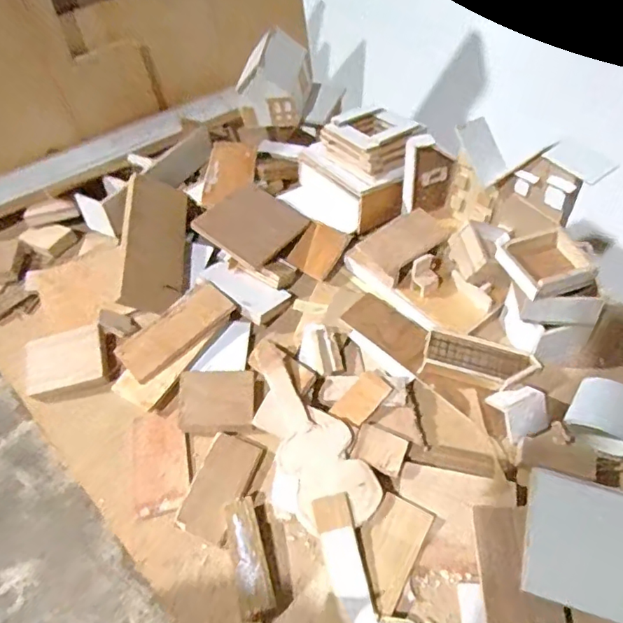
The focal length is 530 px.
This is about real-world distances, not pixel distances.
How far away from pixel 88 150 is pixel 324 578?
0.622 metres

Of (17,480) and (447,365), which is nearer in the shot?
(447,365)

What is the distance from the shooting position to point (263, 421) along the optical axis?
0.508 meters

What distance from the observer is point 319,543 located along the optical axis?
0.450 m

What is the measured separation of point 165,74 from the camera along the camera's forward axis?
777mm

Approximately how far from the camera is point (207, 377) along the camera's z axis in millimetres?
533

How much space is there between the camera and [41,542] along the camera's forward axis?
1301 mm

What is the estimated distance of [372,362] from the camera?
1.805 feet

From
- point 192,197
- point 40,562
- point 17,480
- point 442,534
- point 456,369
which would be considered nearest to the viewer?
point 442,534

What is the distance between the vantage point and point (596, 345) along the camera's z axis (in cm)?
55.2

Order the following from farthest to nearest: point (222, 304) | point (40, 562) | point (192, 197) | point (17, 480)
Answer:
1. point (17, 480)
2. point (40, 562)
3. point (192, 197)
4. point (222, 304)

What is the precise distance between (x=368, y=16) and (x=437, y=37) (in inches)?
6.95

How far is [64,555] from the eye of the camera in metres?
1.273

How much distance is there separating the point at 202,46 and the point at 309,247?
0.387 meters

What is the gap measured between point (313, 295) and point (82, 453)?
11.57 inches

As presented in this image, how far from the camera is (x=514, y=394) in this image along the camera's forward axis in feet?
1.650

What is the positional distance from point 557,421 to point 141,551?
1.307 ft

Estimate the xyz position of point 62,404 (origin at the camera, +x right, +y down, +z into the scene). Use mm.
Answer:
(-263, 98, 557)

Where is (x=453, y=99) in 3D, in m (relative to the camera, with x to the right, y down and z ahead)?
(0.274, -0.409, 1.018)

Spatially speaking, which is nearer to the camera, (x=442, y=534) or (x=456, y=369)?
(x=442, y=534)

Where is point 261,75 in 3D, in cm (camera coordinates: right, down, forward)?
(-6.2, -29.1, 65.1)

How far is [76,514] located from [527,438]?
121.8 cm

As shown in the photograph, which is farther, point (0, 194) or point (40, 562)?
point (40, 562)
